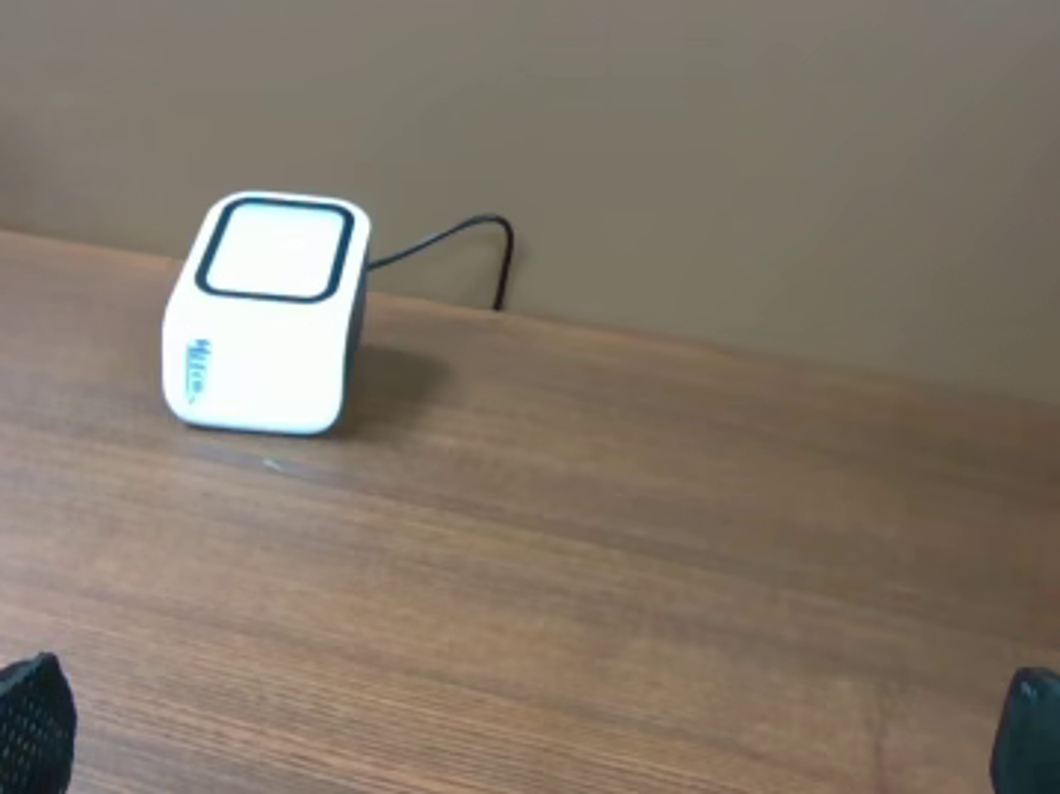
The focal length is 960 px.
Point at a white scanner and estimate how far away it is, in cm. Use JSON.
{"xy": [264, 317], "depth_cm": 46.4}
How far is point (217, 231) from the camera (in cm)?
50.6
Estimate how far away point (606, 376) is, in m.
0.575
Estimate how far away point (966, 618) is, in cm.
40.3
